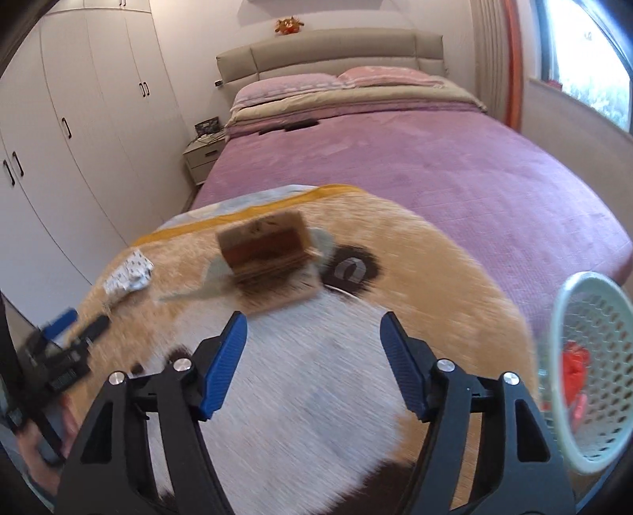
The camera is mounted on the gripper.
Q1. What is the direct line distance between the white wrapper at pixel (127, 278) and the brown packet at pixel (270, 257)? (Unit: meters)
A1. around 0.195 m

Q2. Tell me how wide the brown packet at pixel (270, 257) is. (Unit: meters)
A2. around 0.078 m

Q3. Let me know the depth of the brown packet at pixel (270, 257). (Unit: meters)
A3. around 0.212 m

